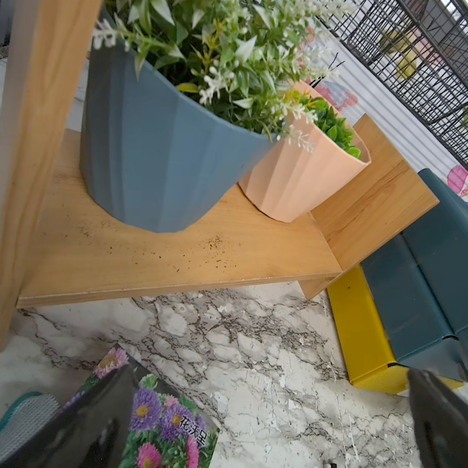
### What is the Euclidean distance from the gripper fingertips to the flower seed packet near 171,438? Give it in cm. Tell me briefly.
The separation between the fingertips and the flower seed packet near 171,438 measures 17.3 cm.

